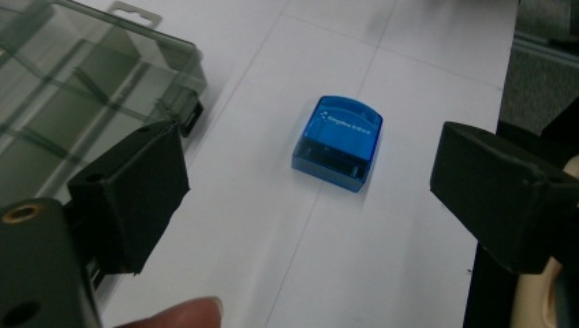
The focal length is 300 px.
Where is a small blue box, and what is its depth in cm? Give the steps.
Location: (337, 141)
Opposite edges: (324, 180), (356, 101)
Apparent size = sqrt((356 - 324)^2 + (180 - 101)^2) = 85 px
Real size ≈ 6.1 cm
Distance from the camera = focal length * real size / apparent size = 300 * 6.1 / 85 = 21.5 cm
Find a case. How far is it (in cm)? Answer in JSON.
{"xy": [83, 96], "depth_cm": 20.6}
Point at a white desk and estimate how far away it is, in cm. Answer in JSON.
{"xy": [425, 82], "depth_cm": 24.7}
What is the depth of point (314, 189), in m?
0.209
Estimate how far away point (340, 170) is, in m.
0.194
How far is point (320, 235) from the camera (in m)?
0.196
